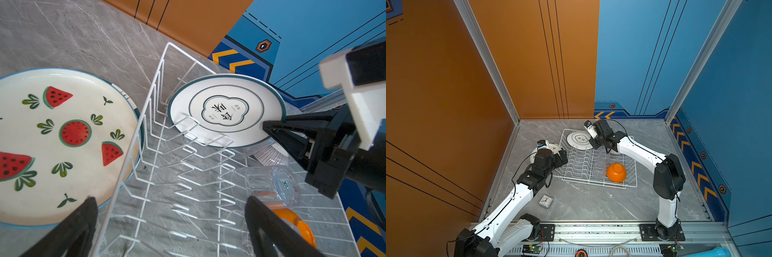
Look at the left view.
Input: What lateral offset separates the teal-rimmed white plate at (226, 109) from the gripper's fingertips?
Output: right: 0.093 meters
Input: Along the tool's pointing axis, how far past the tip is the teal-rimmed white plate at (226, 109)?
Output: approx. 0.170 meters
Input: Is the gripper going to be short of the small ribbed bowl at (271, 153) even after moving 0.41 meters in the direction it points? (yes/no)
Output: no
